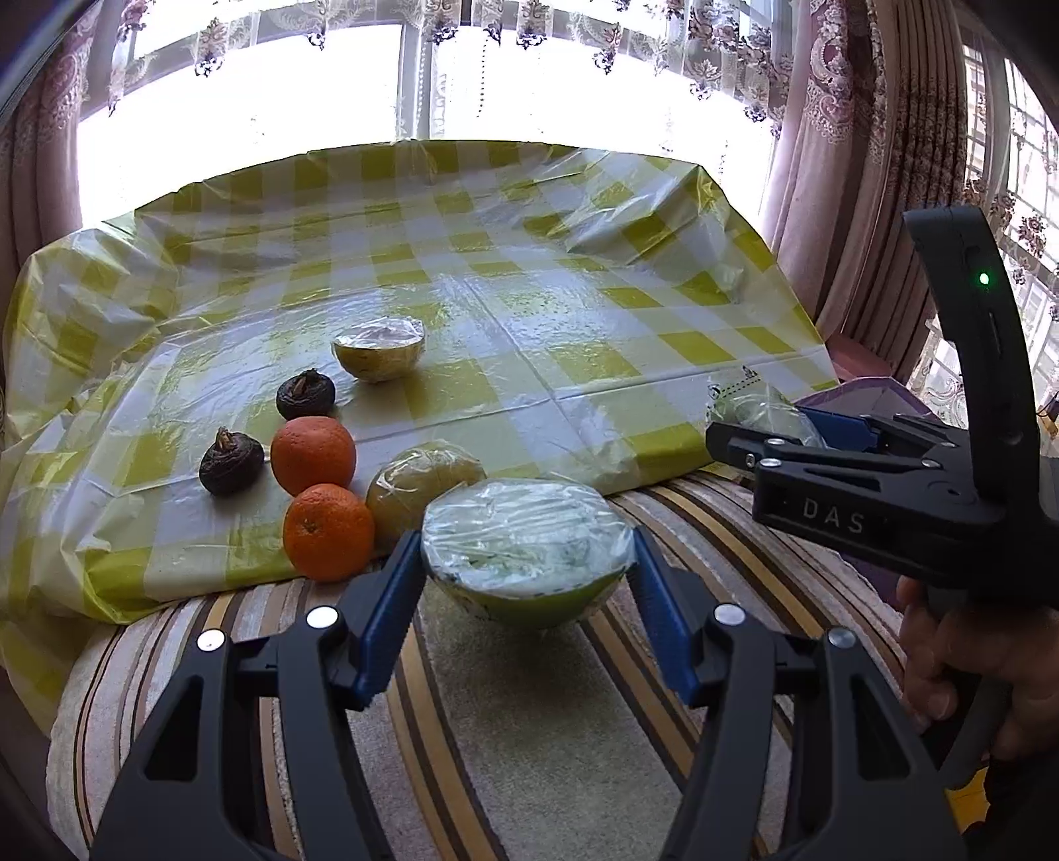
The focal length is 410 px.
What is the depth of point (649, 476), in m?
0.230
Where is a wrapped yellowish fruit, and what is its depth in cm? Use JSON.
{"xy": [417, 481], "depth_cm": 17.0}
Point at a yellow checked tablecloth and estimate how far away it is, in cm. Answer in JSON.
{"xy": [530, 299], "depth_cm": 38.9}
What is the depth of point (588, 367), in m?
0.299
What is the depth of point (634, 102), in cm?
65.7
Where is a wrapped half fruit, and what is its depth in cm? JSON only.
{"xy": [379, 346], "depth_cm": 23.6}
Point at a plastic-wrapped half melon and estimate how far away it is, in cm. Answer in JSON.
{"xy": [523, 550], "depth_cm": 10.5}
